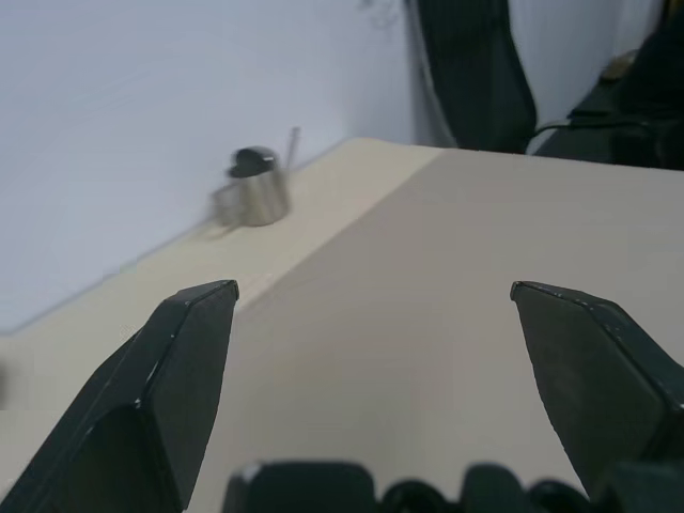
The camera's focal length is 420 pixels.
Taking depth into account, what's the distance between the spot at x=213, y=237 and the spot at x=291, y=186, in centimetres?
17.3 cm
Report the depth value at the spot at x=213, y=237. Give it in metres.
0.611 m
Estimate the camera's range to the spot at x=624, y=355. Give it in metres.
0.067 m
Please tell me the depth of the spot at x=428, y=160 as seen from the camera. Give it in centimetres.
72.0 cm
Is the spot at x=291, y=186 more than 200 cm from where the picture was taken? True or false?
false
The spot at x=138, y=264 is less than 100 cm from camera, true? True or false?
true
